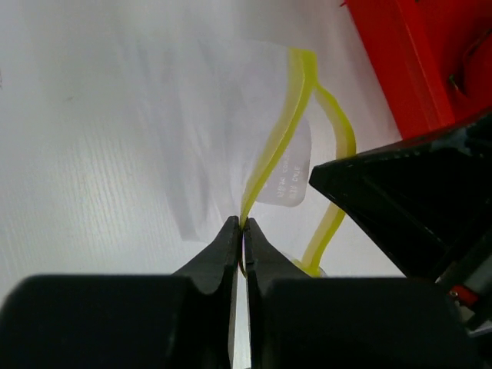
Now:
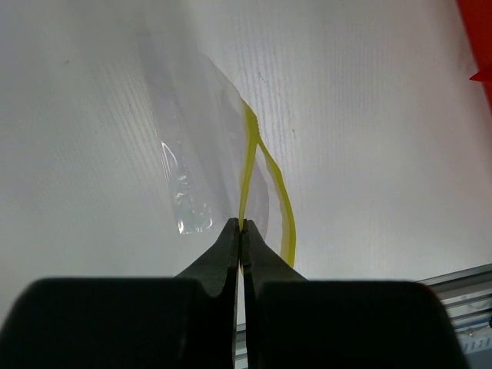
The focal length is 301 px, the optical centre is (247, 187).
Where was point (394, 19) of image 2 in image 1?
[340, 96]
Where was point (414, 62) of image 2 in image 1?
[357, 129]
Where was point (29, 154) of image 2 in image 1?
[11, 177]
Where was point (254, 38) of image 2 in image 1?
[232, 97]
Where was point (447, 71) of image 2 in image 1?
[382, 139]
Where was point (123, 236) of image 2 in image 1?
[88, 270]
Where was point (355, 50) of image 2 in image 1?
[311, 115]
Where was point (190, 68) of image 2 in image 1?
[177, 115]
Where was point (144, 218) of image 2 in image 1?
[113, 252]
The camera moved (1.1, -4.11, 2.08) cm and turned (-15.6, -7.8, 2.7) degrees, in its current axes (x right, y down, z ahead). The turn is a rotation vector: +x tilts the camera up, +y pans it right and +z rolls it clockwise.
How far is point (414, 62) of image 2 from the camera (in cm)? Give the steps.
In image 1: (357, 129)
Lens distortion: small
Without the rotation = (357, 129) rotated by (15.6, 7.8, -2.7) degrees = (416, 22)
Parallax in y = 22 − 62 = -40 px
Pixels from centre = 22 − 187 = -165 px
Depth = (focal length × move down − pixels from centre × move ahead) / parallax = (301 × (-4.11) − (-165) × 2.08) / (-40) = (-1237.11 − (-343.2)) / (-40) = -893.91 / (-40) = 22.3 cm
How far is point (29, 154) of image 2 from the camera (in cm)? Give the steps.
In image 1: (11, 177)
Lens distortion: small
Without the rotation = (11, 177) rotated by (15.6, 7.8, -2.7) degrees = (61, 107)
Parallax in y = 107 − 154 = -47 px
Pixels from centre = 107 − 187 = -80 px
Depth = (focal length × move down − pixels from centre × move ahead) / parallax = (301 × (-4.11) − (-80) × 2.08) / (-47) = (-1237.11 − (-166.4)) / (-47) = -1070.71 / (-47) = 22.8 cm
